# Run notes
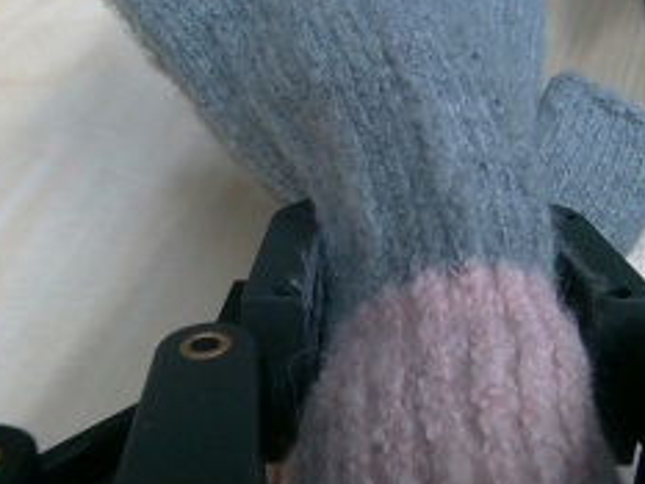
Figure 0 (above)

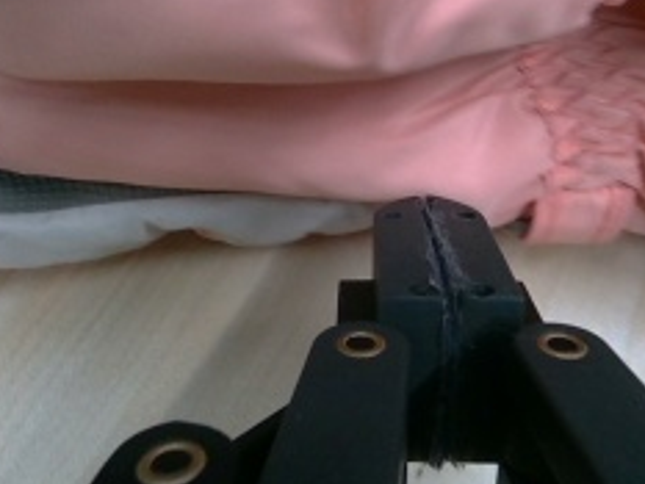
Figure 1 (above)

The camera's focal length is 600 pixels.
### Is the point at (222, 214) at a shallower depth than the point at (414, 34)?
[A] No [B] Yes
A

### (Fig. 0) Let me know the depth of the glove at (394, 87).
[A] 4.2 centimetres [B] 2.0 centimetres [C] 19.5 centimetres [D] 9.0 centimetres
D

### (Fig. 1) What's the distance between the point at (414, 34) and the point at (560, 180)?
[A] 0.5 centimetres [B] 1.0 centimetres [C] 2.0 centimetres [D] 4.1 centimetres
D

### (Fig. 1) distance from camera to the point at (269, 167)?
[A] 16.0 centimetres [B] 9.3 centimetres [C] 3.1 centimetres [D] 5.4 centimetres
B

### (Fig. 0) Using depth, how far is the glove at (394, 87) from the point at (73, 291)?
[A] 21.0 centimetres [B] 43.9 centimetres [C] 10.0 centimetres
C

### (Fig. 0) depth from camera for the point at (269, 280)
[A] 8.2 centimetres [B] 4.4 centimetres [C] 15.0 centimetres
A

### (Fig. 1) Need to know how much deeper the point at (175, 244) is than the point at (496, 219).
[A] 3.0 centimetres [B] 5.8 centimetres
A

